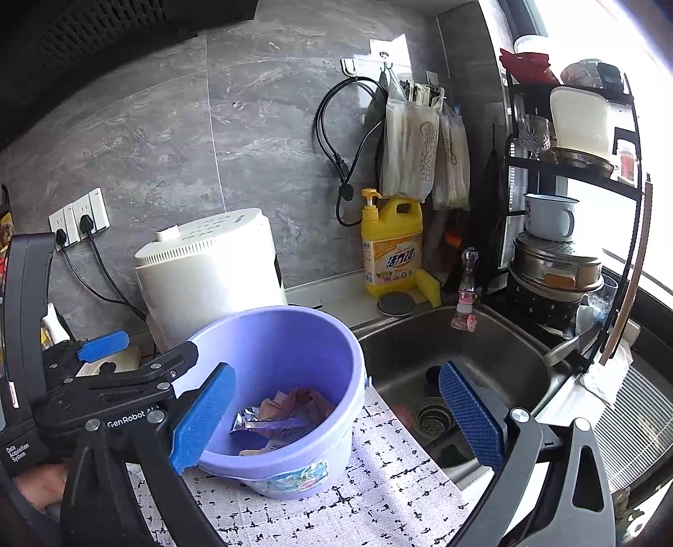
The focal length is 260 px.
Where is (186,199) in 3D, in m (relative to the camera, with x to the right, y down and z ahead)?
(-0.289, -0.172, 0.418)

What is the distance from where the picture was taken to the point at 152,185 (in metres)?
0.377

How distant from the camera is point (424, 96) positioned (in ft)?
1.380

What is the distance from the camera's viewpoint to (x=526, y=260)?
15.71 inches

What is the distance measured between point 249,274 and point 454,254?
0.506 metres

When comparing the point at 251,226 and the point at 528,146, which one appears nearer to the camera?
the point at 251,226

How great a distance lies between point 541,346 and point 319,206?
0.533m

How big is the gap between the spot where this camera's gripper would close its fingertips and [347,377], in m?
0.110

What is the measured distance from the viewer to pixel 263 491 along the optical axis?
0.196 meters

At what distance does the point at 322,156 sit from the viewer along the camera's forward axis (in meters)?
0.480

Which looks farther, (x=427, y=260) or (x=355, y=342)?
(x=427, y=260)

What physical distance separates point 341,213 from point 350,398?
0.437 m

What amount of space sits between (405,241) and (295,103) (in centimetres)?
37.3

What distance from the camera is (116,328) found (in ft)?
1.457

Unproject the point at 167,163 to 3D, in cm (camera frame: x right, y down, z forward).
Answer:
(-32.1, -23.8, 37.2)

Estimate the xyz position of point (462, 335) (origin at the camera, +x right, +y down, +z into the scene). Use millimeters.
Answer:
(290, 109, 538)

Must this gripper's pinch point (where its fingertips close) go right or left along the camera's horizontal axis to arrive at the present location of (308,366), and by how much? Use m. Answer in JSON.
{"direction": "left", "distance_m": 0.034}

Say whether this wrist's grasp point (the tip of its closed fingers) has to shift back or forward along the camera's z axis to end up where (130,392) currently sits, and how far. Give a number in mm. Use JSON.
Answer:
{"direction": "back", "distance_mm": 40}

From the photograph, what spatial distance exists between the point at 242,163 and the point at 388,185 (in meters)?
0.294

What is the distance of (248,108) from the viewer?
0.387 m

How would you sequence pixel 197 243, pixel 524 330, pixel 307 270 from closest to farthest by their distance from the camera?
pixel 197 243
pixel 524 330
pixel 307 270

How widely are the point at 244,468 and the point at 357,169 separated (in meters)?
0.539

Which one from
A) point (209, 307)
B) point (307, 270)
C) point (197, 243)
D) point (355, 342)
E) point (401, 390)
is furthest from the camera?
point (307, 270)

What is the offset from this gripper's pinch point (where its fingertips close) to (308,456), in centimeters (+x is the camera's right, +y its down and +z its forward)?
(-1.9, 7.3, 1.3)

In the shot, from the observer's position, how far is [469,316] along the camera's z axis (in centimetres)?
40.1

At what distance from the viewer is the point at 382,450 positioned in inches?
10.76
